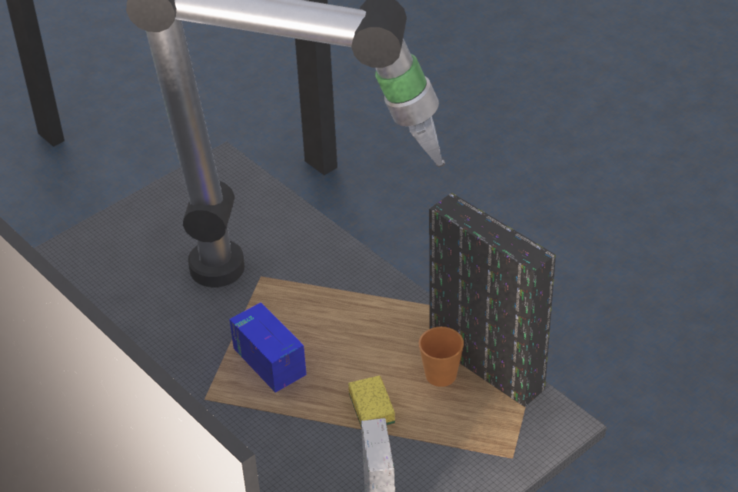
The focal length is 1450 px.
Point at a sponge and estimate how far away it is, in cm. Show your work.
Location: (371, 400)
Edge pixels: (354, 409), (388, 396)
Apparent size = √((388 - 354)² + (409 - 396)²) = 36 px
True size ≈ 6.1 cm
Distance = focal length × true size / apparent size = 1450 × 6.1 / 36 = 245.7 cm
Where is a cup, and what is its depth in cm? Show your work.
Location: (440, 354)
Edge pixels: (441, 327), (441, 386)
Apparent size = 386 - 327 = 59 px
True size ≈ 9.9 cm
Distance = focal length × true size / apparent size = 1450 × 9.9 / 59 = 243.3 cm
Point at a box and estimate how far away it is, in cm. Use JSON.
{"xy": [491, 296], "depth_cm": 231.0}
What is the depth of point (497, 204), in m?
4.043
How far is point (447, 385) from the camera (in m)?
2.451
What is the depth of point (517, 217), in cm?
400.4
